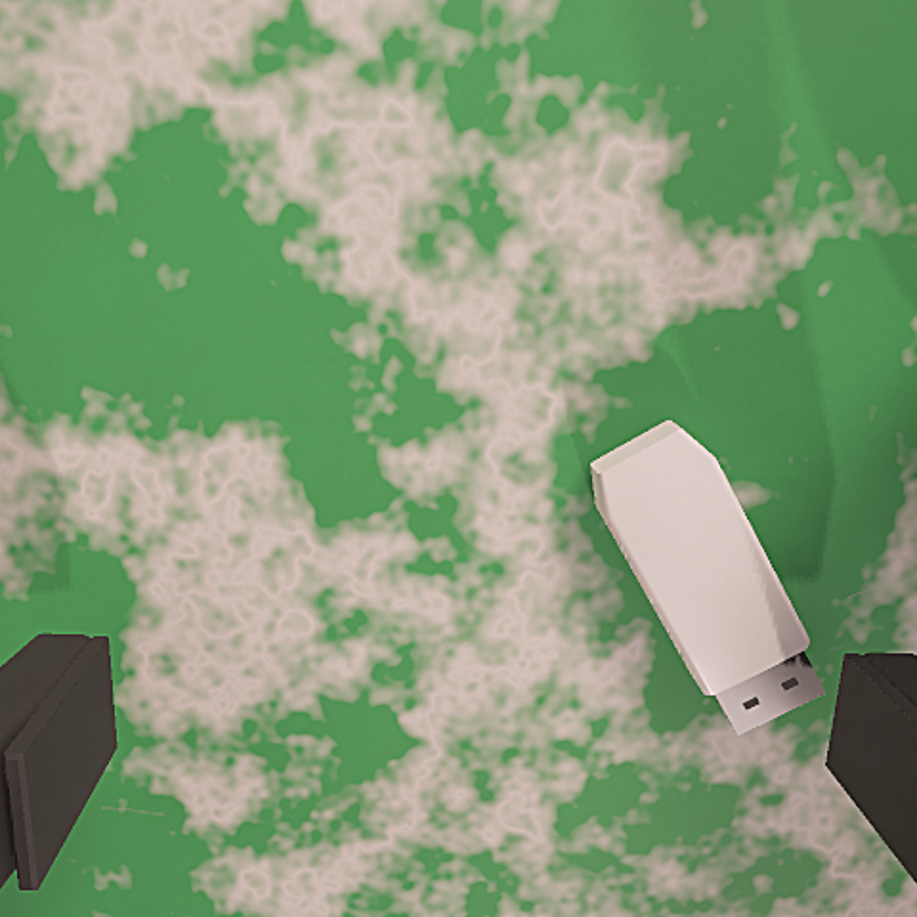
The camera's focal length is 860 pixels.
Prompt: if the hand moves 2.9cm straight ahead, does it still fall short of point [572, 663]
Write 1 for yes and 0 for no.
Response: 0

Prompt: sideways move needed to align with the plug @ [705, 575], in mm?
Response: 32mm to the right

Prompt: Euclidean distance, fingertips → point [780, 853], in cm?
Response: Approximately 6.4cm

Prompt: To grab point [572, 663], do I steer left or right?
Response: Right

